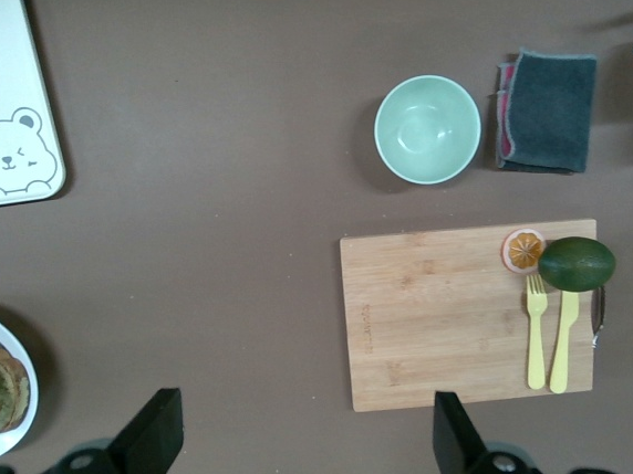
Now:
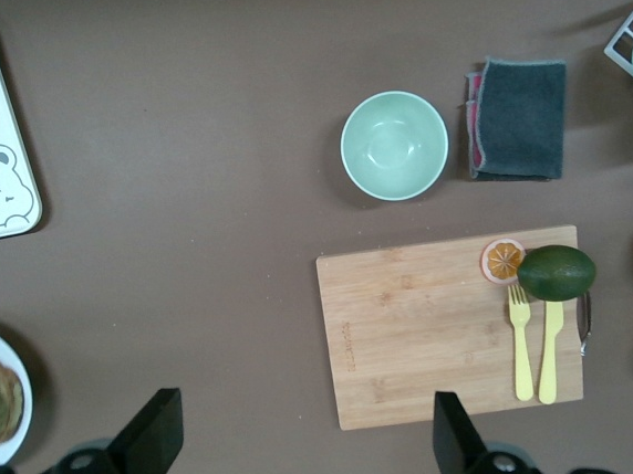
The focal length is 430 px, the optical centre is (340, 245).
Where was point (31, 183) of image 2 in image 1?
[56, 149]
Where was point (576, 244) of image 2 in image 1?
[595, 237]
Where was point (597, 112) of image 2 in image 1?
[622, 109]
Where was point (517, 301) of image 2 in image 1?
[535, 290]
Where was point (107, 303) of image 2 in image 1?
[126, 274]
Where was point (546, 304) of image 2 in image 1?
[562, 295]
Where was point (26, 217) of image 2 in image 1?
[48, 183]
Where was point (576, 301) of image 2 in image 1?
[591, 293]
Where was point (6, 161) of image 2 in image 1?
[31, 125]
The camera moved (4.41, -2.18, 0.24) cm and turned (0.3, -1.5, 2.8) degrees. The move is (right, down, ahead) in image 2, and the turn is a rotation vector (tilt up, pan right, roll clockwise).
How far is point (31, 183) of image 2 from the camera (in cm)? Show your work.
Same point in image 1: (56, 149)
Lens distortion: small
With the camera's turn undone = (56, 149) rotated by (-0.3, 1.5, -2.8) degrees = (68, 166)
Parallax in x = 68 - 31 = 37 px
Pixels from centre = 68 - 340 = -272 px
Depth = (focal length * move right - pixels from centre * move ahead) / parallax = (430 * 4.41 - (-272) * 0.24) / 37 = (1896.3 - (-65.28)) / 37 = 1961.58 / 37 = 53.0 cm
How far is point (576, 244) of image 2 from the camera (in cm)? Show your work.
Same point in image 1: (595, 237)
Lens distortion: small
With the camera's turn undone = (595, 237) rotated by (-0.3, 1.5, -2.8) degrees = (610, 226)
Parallax in x = 610 - 576 = 34 px
Pixels from centre = 610 - 340 = 270 px
Depth = (focal length * move right - pixels from centre * move ahead) / parallax = (430 * 4.41 - 270 * 0.24) / 34 = (1896.3 - 64.8) / 34 = 1831.5 / 34 = 53.9 cm
